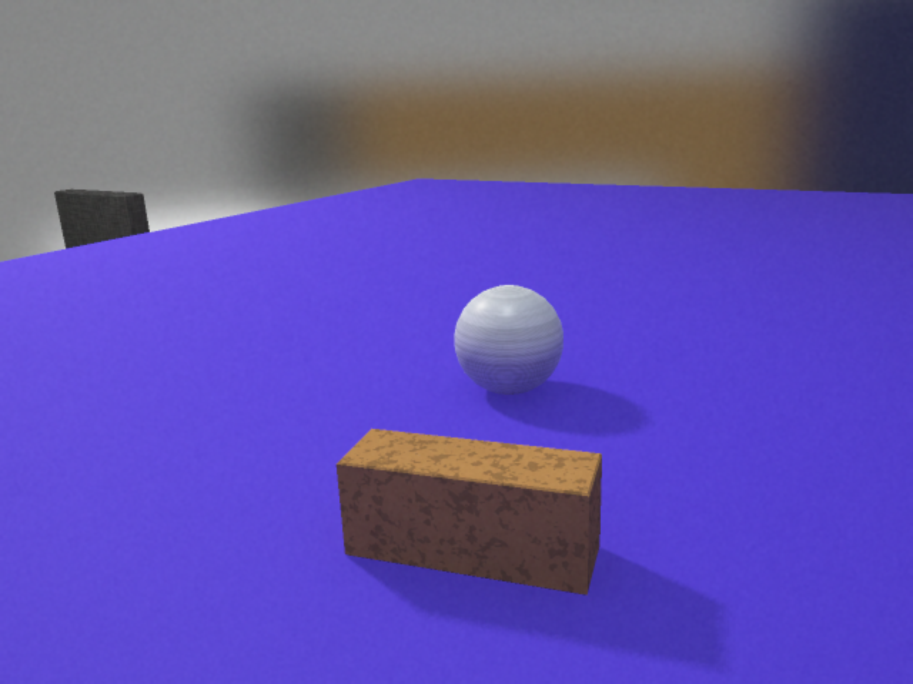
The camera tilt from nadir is 72 deg.
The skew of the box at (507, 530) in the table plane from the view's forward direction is 71 deg.
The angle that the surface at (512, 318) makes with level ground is 50 deg.
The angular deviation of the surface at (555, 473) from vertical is 90 deg.
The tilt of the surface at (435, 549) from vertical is 0 deg.
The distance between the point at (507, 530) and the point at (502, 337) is 0.16 metres.
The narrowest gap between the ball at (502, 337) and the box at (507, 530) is 0.12 metres.
